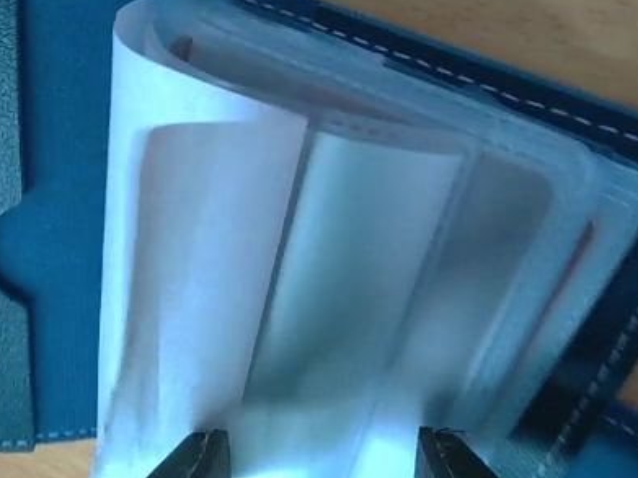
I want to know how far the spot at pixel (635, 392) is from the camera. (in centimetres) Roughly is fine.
In camera coordinates, the spot at pixel (635, 392) has a depth of 9 cm.

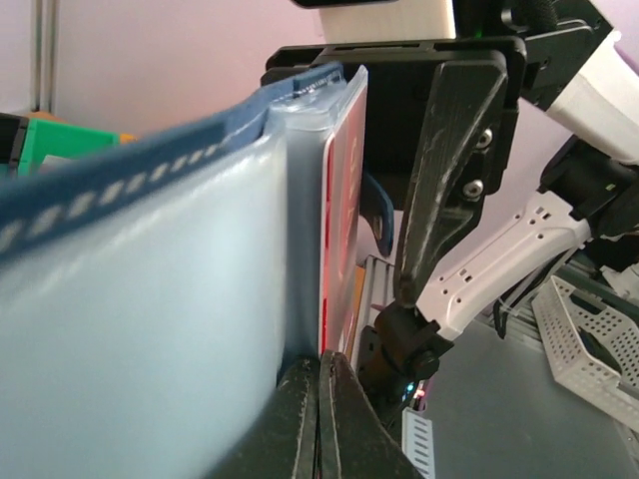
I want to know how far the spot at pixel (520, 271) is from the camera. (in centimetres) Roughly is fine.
In camera coordinates, the spot at pixel (520, 271) has a depth of 42 cm.

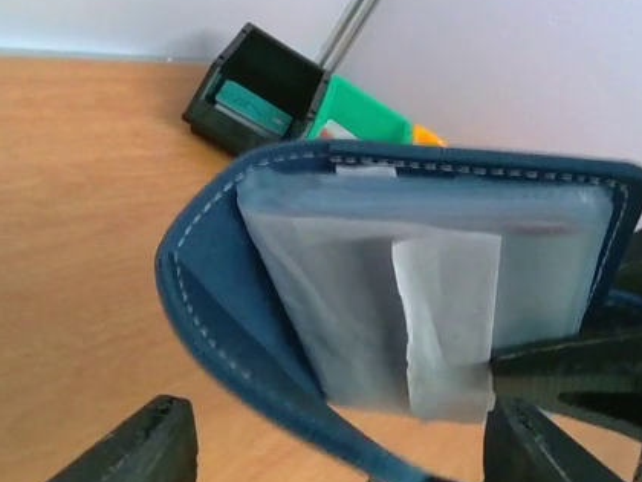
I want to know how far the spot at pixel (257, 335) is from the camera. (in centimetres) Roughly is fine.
In camera coordinates, the spot at pixel (257, 335) has a depth of 13 cm.

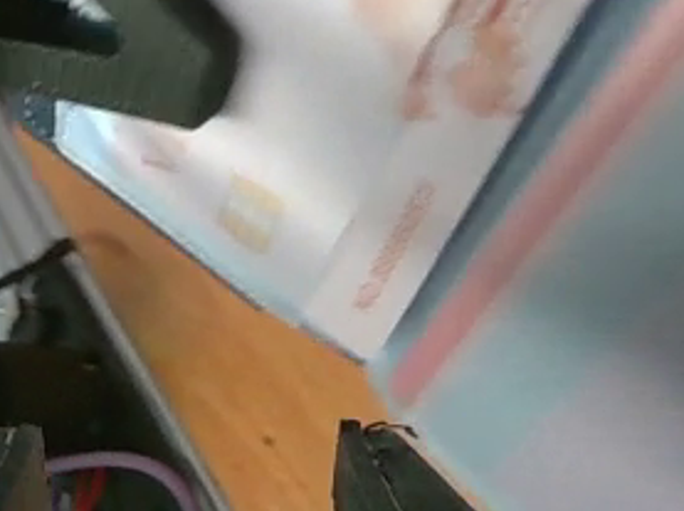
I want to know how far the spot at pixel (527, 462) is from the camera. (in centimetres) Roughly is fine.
In camera coordinates, the spot at pixel (527, 462) has a depth of 13 cm.

